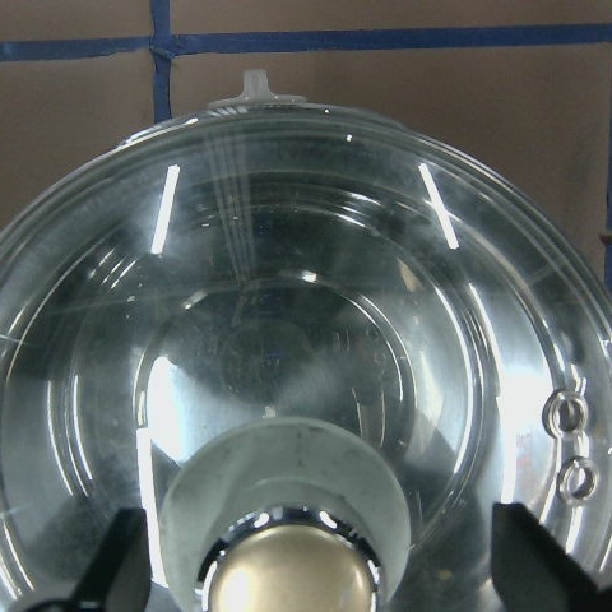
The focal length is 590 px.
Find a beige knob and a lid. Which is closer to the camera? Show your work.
Beige knob: at (291, 568), depth ≈ 13.4 cm
Lid: at (469, 356), depth ≈ 23.3 cm
Comparison: 13.4 < 23.3
Closer: beige knob
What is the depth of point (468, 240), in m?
0.20
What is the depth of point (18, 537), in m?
0.20
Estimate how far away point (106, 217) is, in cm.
19.2
